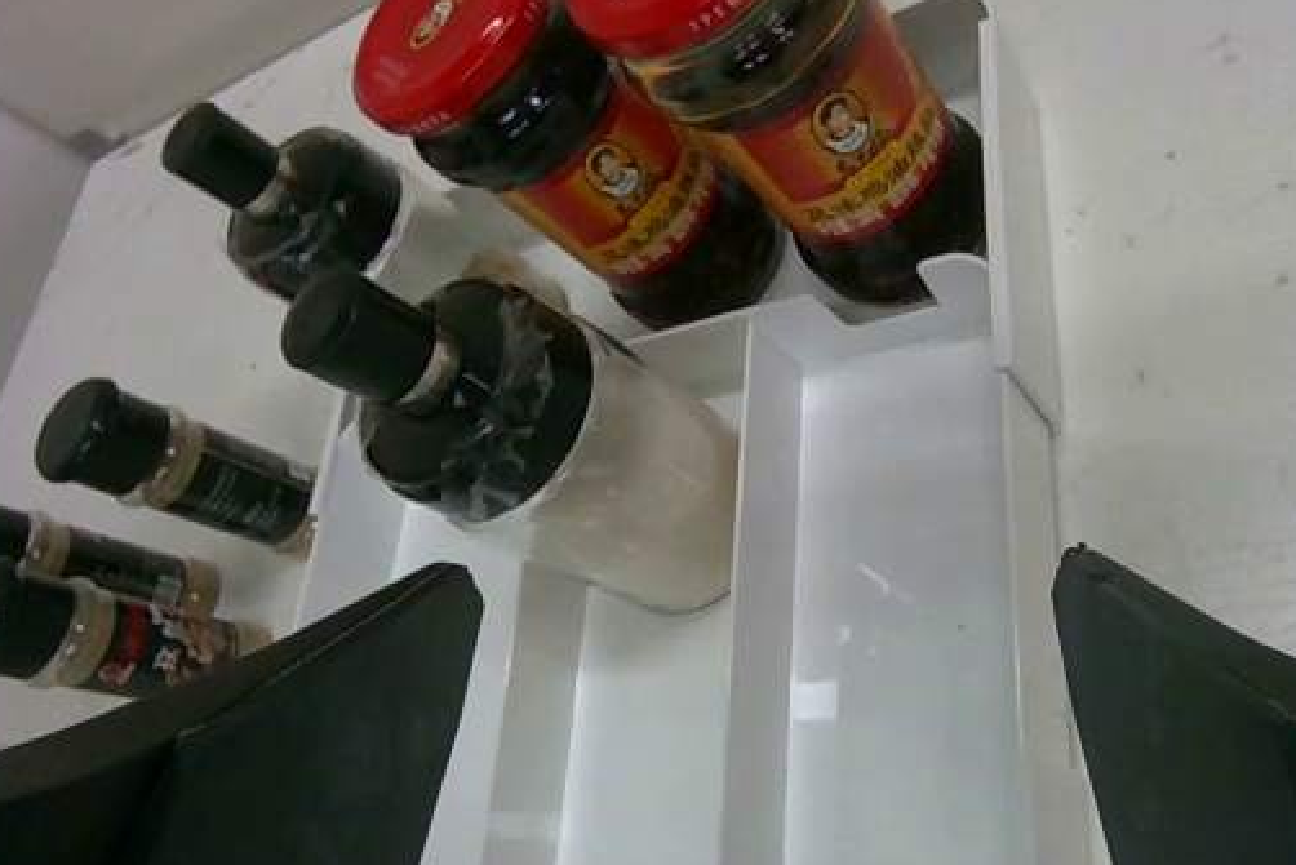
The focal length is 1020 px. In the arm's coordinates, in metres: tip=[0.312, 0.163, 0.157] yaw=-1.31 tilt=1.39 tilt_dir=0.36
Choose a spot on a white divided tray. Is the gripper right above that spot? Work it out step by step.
White divided tray: at (737, 832)
Where the gripper would land: (1004, 717)
Error right in the image ≈ -0.077 m
Error up in the image ≈ -0.018 m
Image right, in the arm's axes = (cos(yaw), sin(yaw)) = (cos(-1.31), sin(-1.31)) = (0.258, -0.966)
Image up, in the arm's axes = (-sin(yaw), cos(yaw)) = (0.966, 0.258)
Move = error right × image right + error up × image up = -0.077 × (0.258, -0.966) + (-0.018) × (0.966, 0.258) = (-0.037, 0.070) m
New position = tip + move = (0.312, 0.163) + (-0.037, 0.070) = (0.275, 0.233) m
Distance to move = √((-0.037)² + 0.070²) = 0.079 m
Lined up (within 0.02 m)? 0.079 ≥ 0.02, so no
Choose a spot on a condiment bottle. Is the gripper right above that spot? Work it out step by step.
Condiment bottle: at (509, 419)
Where the gripper would land: (1004, 717)
Error right in the image ≈ -0.083 m
Error up in the image ≈ 0.062 m
Image right, in the arm's axes = (cos(yaw), sin(yaw)) = (cos(-1.31), sin(-1.31)) = (0.258, -0.966)
Image up, in the arm's axes = (-sin(yaw), cos(yaw)) = (0.966, 0.258)
Move = error right × image right + error up × image up = -0.083 × (0.258, -0.966) + 0.062 × (0.966, 0.258) = (0.038, 0.096) m
New position = tip + move = (0.312, 0.163) + (0.038, 0.096) = (0.350, 0.259) m
Distance to move = √(0.038² + 0.096²) = 0.103 m
Lined up (within 0.02 m)? 0.103 ≥ 0.02, so no
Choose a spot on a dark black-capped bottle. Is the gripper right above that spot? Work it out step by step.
Dark black-capped bottle: at (37, 631)
Where the gripper would land: (1004, 717)
Error right in the image ≈ -0.325 m
Error up in the image ≈ 0.059 m
Image right, in the arm's axes = (cos(yaw), sin(yaw)) = (cos(-1.31), sin(-1.31)) = (0.258, -0.966)
Image up, in the arm's axes = (-sin(yaw), cos(yaw)) = (0.966, 0.258)
Move = error right × image right + error up × image up = -0.325 × (0.258, -0.966) + 0.059 × (0.966, 0.258) = (-0.027, 0.329) m
New position = tip + move = (0.312, 0.163) + (-0.027, 0.329) = (0.285, 0.492) m
Distance to move = √((-0.027)² + 0.329²) = 0.330 m
Lined up (within 0.02 m)? 0.330 ≥ 0.02, so no
